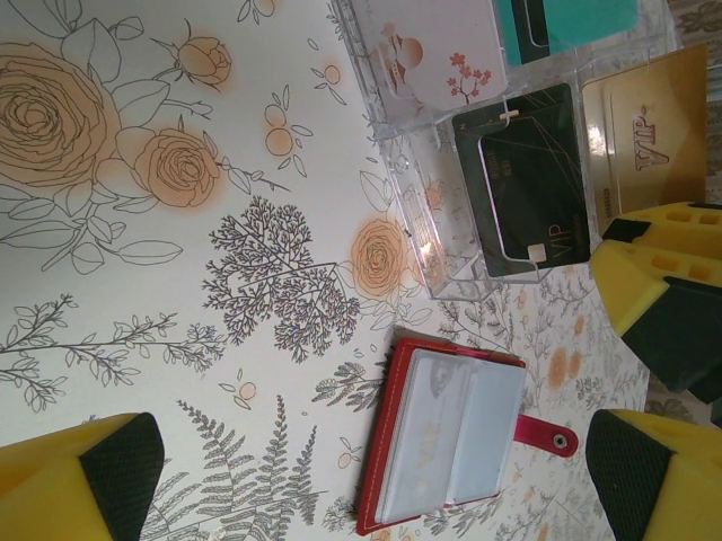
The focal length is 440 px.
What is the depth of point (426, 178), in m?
0.24
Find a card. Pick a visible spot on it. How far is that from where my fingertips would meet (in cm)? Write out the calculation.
Where the fingertips would meet: at (373, 431), depth: about 9.4 cm
Card: at (517, 149), depth: about 21.1 cm
Forward = object depth - fingertip depth = 21.1 - 9.4 = 11.7 cm
Right of the fingertips: about 7.2 cm
Down from the fingertips: about -9.3 cm
Distance = sqrt(forward^2 + right^2 + down^2) = sqrt(11.7^2 + 7.2^2 + (-9.3)^2) = 16.6 cm
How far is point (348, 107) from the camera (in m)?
0.20
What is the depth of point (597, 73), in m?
0.20
